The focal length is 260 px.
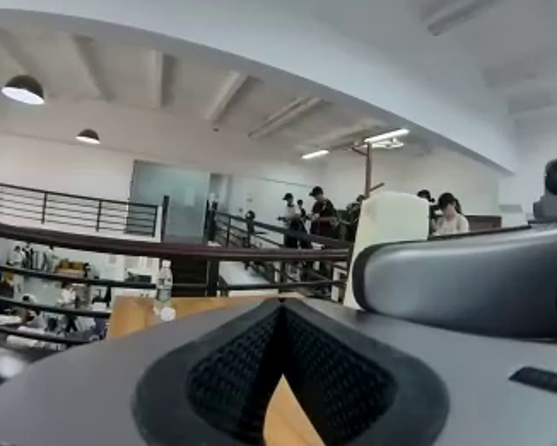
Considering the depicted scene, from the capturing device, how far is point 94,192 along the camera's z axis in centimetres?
537.1

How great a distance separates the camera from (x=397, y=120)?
199.2 cm

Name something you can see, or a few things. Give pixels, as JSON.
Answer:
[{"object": "block", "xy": [388, 233]}]

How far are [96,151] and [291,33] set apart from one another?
5901 mm

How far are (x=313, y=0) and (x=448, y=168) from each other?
4.239m

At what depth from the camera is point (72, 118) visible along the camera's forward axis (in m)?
4.728

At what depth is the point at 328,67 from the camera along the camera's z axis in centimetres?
158.8

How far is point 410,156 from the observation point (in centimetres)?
502.0

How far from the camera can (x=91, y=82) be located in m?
4.187

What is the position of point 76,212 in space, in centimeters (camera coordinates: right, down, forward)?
(-472.4, -6.3, 519.8)

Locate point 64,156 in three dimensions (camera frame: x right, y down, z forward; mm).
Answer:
(-5043, -1348, 4899)

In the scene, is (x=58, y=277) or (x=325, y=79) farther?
(x=325, y=79)

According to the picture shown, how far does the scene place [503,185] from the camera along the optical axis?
3.517 metres

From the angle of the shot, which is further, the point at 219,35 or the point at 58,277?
the point at 219,35

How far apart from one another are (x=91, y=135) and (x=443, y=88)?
244.16 inches

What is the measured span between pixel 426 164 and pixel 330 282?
14.040ft

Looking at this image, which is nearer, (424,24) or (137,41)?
(137,41)

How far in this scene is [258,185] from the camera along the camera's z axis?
6409mm
